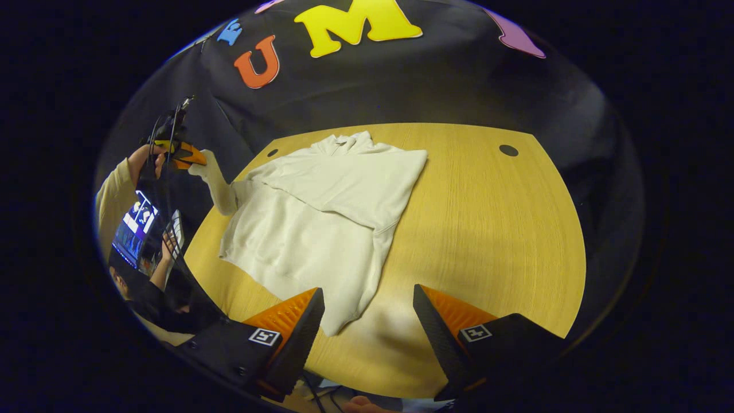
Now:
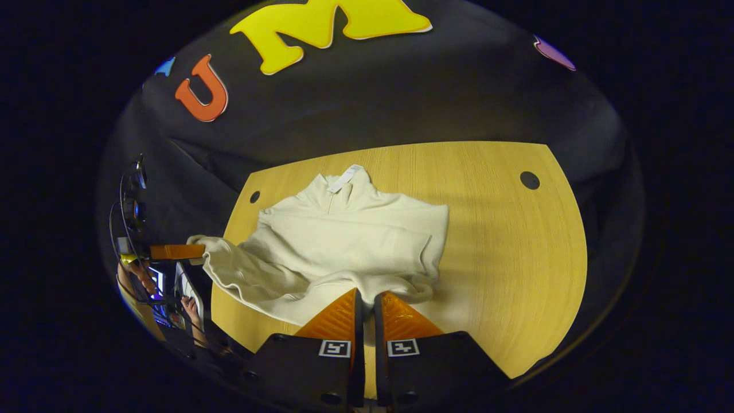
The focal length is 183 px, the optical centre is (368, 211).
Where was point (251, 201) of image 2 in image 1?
[268, 155]
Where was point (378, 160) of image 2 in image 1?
[379, 132]
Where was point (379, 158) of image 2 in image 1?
[381, 131]
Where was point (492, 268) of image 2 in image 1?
[463, 202]
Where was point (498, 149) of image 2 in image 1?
[482, 132]
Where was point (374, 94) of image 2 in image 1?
[384, 80]
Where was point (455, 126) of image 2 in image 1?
[445, 110]
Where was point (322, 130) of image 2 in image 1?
[342, 105]
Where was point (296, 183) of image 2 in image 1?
[310, 144]
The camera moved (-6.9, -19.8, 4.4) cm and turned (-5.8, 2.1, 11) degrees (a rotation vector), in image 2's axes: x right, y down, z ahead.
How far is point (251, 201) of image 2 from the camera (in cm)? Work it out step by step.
In image 1: (268, 155)
Lens distortion: too large to triangulate
Depth ≈ 59.4 cm
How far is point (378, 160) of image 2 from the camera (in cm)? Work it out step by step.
In image 1: (379, 132)
Lens distortion: too large to triangulate
Depth ≈ 48.0 cm
